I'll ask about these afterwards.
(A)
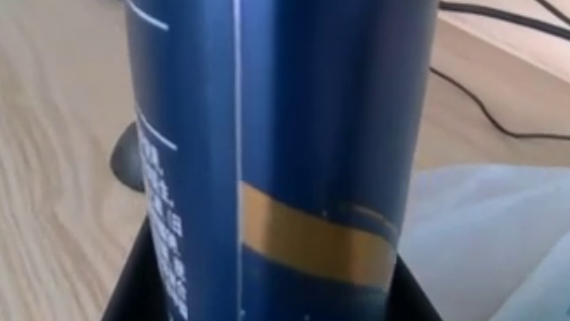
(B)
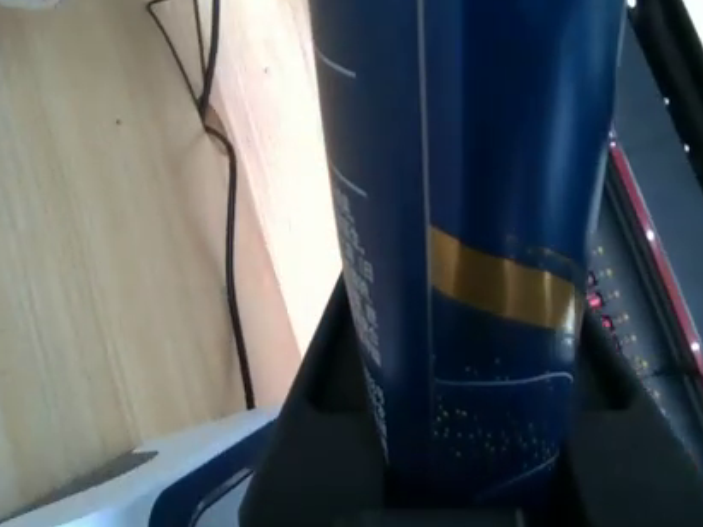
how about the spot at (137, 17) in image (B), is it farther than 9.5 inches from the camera yep
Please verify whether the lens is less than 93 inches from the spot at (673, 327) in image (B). yep
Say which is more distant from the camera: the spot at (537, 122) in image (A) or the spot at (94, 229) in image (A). the spot at (537, 122) in image (A)
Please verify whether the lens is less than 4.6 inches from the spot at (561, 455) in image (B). yep
